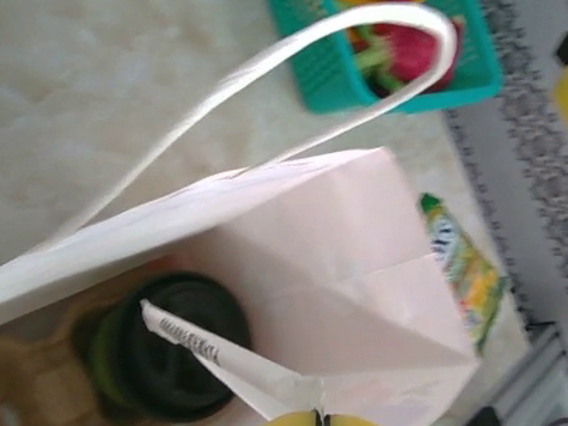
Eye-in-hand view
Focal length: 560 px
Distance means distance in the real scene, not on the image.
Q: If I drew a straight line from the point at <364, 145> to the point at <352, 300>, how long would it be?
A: 381 mm
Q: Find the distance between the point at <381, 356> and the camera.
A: 276 mm
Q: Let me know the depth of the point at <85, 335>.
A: 371 mm
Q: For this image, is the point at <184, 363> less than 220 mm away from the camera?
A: no
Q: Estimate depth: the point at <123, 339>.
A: 303 mm
